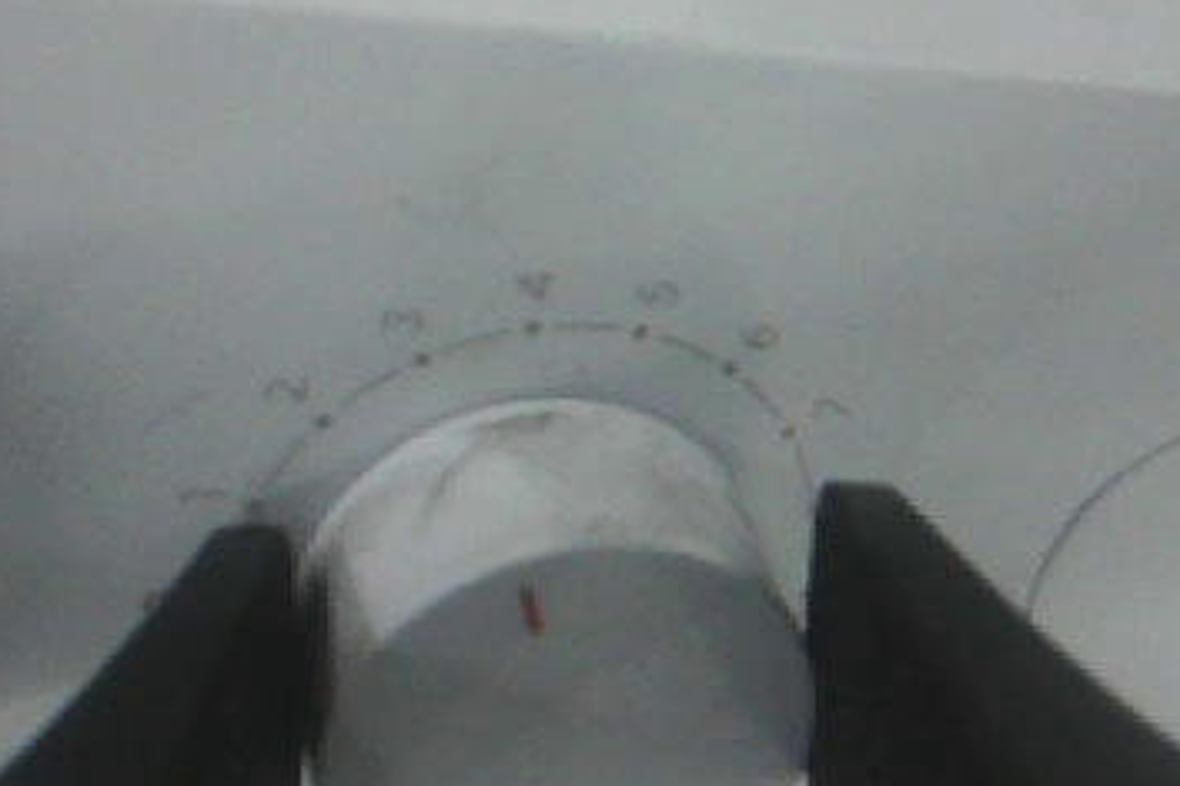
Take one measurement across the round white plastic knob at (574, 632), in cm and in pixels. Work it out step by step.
Physical span ≈ 3.3 cm
Opposite edges: (313, 759), (758, 543)
Span in pixels = √((758 - 313)² + (759 - 543)²) = 495 px
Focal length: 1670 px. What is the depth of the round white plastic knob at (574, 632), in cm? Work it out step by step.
Depth = focal length × physical span / span in pixels = 1670 × 3.3 / 495 = 11.1 cm
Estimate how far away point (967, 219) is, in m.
0.12
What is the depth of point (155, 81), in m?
0.11
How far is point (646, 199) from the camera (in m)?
0.12
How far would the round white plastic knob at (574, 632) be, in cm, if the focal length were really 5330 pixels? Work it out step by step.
Depth = focal length × physical span / span in pixels = 5330 × 3.3 / 495 = 35.5 cm
